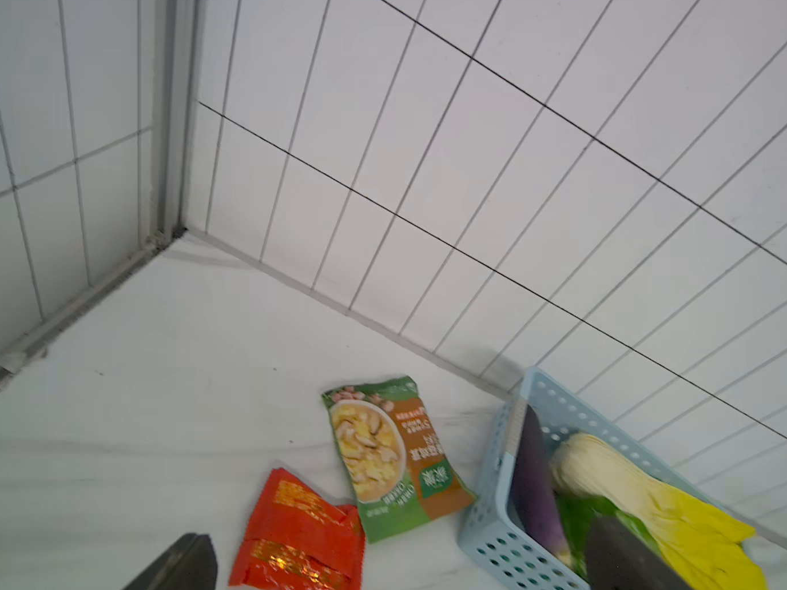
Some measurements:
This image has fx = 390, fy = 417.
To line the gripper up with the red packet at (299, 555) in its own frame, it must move 0.181 metres down.
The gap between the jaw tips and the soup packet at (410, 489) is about 0.292 metres.
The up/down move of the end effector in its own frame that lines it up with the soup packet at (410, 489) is 0.208 metres down.
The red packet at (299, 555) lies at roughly 0.284 metres from the camera.
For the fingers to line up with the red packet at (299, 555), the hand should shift 0.054 metres left.
